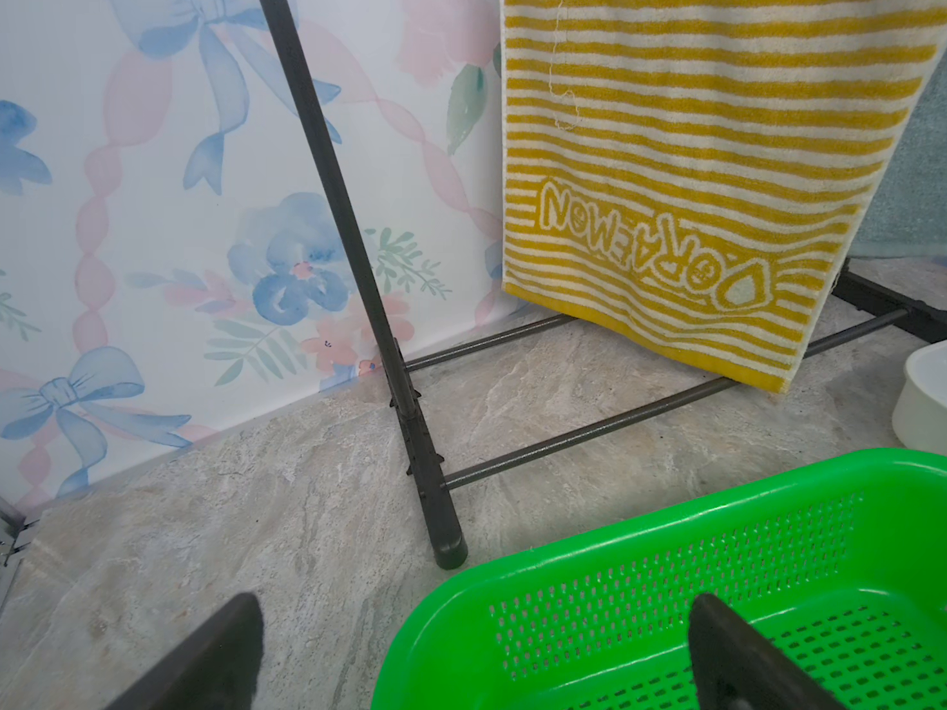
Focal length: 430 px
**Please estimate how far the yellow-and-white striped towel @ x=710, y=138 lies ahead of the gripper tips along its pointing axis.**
Roughly 326 millimetres

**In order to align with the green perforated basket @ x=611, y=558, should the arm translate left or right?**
Right

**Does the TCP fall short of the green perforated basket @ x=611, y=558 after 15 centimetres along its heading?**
No

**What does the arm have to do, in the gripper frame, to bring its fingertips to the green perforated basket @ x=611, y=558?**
Right 73 millimetres; down 118 millimetres; forward 112 millimetres

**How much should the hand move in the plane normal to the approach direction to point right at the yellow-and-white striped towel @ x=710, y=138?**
Right 183 millimetres; up 83 millimetres

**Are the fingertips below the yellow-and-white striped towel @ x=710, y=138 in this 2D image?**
Yes

